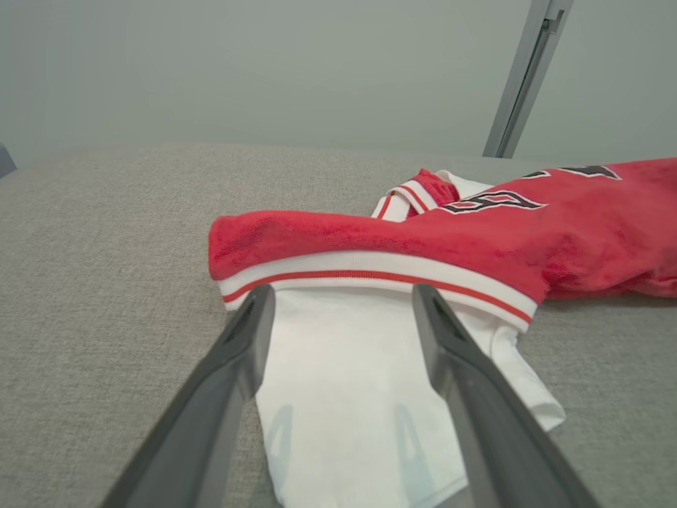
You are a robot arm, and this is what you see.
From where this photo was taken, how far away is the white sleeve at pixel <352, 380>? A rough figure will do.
About 15cm.
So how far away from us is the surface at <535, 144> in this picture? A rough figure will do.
About 67cm.
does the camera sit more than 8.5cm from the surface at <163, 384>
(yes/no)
Yes.
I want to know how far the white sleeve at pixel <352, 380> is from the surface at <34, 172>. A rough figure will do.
About 36cm.
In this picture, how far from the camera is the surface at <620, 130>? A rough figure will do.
About 65cm.
